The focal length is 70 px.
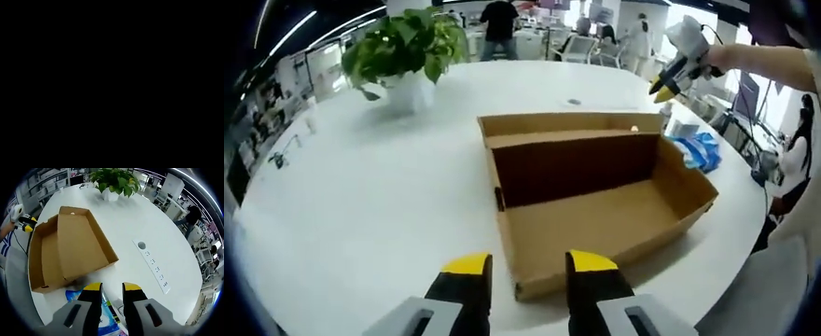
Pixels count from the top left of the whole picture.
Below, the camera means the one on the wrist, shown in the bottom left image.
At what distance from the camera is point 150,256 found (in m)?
0.295

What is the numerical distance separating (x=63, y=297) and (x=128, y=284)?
0.239 metres

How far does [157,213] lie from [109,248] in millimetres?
624

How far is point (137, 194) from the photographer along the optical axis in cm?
72.9

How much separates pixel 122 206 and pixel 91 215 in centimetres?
28.3

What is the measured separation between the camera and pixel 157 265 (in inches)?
10.88

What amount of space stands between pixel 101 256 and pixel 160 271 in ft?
0.859

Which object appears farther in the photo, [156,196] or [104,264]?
[156,196]

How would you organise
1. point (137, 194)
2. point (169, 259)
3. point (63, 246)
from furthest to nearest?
1. point (137, 194)
2. point (169, 259)
3. point (63, 246)

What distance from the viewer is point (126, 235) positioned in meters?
0.333

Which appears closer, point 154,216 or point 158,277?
point 158,277

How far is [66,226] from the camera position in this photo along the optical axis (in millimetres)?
229

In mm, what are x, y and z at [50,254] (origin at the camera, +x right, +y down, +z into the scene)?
(-272, 19, 238)

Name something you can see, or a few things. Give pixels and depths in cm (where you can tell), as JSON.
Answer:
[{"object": "wipes pack", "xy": [105, 315]}, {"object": "box", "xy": [66, 252], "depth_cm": 17.9}, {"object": "tabletop", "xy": [140, 217], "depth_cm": 42.7}]

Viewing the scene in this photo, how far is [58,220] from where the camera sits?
0.222 metres

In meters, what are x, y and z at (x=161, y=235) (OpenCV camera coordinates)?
(0.306, -0.093, 0.374)

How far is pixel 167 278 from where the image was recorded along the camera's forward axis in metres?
0.251

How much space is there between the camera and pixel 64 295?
0.182 metres
